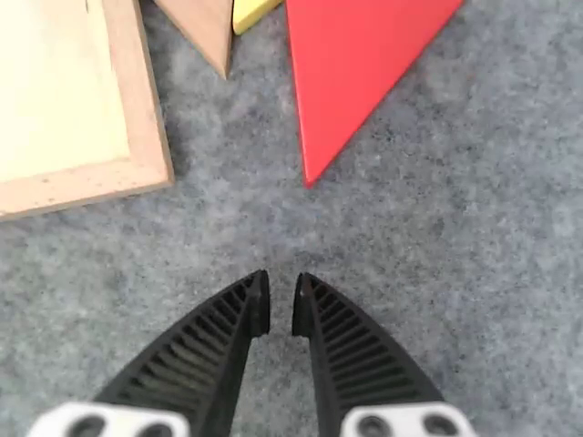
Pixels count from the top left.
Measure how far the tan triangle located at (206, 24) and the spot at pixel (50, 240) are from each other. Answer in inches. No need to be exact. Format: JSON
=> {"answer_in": 3}
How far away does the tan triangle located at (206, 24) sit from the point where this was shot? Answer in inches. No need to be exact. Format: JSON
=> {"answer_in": 5}
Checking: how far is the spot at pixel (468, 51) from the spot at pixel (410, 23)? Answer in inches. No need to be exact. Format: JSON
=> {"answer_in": 1}
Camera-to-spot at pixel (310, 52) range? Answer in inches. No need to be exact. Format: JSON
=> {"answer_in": 5}
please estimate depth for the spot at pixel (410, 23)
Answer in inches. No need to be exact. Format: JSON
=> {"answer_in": 5}
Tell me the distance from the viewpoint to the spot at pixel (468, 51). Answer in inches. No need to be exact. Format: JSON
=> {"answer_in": 6}
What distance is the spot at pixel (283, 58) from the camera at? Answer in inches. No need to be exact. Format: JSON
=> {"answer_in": 6}
